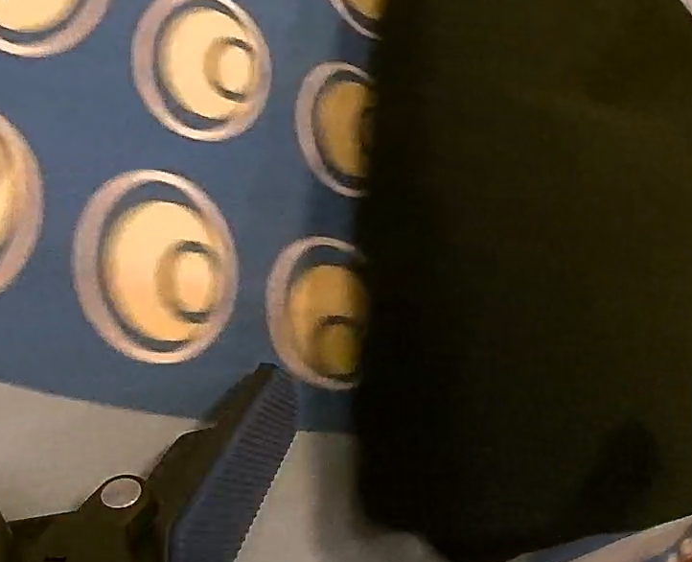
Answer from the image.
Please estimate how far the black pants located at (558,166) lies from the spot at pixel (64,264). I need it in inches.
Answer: Roughly 4.6 inches
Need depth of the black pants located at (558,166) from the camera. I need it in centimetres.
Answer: Roughly 14.0 centimetres
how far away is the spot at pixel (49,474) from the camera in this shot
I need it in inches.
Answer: Roughly 3.7 inches
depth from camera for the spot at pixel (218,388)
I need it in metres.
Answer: Roughly 0.121 metres
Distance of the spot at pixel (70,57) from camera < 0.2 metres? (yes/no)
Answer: Yes
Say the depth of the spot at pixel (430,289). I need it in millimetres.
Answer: Roughly 128 millimetres
